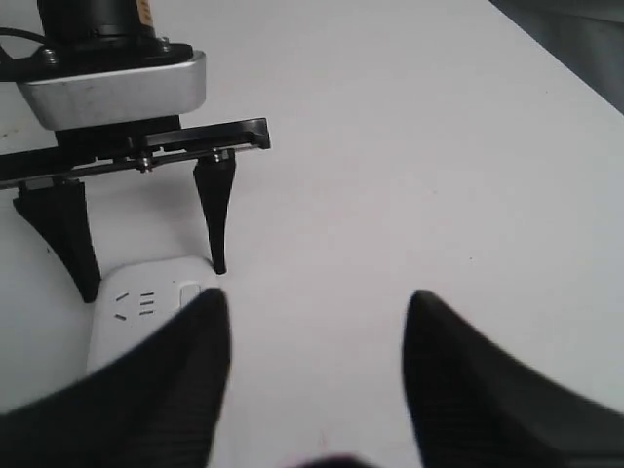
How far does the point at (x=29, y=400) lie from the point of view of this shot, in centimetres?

The camera is 27.7 centimetres from the point at (x=29, y=400).

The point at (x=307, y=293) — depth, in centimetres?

It's about 32.8 centimetres away.

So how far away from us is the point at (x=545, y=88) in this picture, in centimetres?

Maybe 49.3 centimetres.

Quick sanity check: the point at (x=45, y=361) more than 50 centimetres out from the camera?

No.

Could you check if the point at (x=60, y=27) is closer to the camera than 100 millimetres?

No.

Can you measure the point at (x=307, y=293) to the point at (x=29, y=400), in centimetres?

~17.4 centimetres

